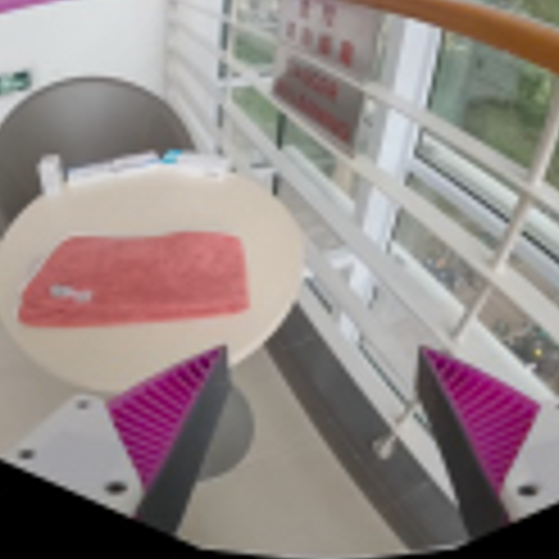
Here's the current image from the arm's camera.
Guess how far the small round light table near x=252, y=234 is from the lens. A rough figure will do. Don't guess: give 'n/a' if it isn't shown.
Roughly 0.7 metres from the viewpoint.
Locate the orange wooden handrail and estimate the distance from the camera (m). Don't guess: give 'n/a' if it isn't shown.
x=547, y=52, 0.3 metres
How far into the scene is the dark grey chair near x=79, y=143, counting from the camera? A rough figure will do. Don't guess: give 'n/a' if it isn't shown.
About 1.3 metres from the camera.
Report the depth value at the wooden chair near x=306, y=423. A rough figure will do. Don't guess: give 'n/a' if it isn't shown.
n/a
Along the viewing direction, how far away is the red towel near x=129, y=279? A rough figure will do. Don't guess: give 'n/a' if it isn't shown.
About 0.6 metres.
